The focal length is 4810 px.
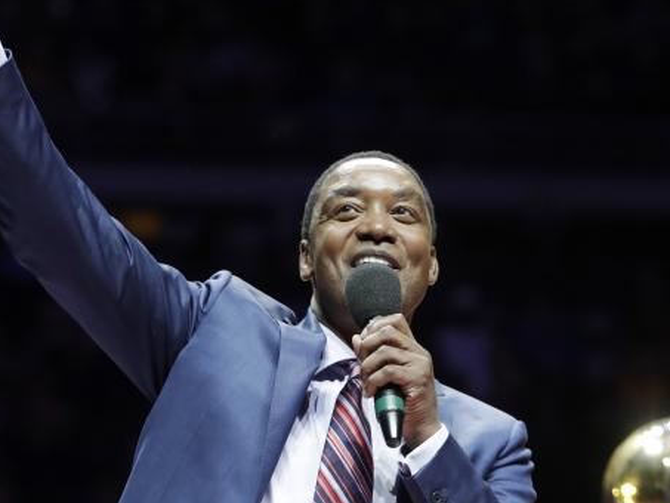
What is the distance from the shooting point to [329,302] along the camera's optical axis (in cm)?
757

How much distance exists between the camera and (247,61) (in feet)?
112

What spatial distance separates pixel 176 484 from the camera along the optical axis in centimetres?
708

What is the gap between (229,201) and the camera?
33.1 m

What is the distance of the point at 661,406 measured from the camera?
71.8ft

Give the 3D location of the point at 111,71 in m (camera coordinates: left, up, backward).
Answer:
(1.55, 1.25, -33.42)

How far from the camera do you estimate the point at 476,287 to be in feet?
92.1

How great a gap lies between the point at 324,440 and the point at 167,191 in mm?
25547

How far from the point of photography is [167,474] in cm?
710

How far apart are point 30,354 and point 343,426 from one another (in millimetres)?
16759

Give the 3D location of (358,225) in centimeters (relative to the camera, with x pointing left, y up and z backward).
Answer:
(-4, 4, -745)

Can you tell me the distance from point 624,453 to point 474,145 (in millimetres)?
25743

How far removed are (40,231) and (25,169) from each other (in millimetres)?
106

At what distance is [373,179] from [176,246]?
20960mm

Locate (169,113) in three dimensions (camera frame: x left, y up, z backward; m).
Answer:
(1.13, 0.95, -32.96)

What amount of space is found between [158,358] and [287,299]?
59.6 ft

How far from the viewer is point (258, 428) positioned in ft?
23.6

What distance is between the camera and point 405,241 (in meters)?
7.44
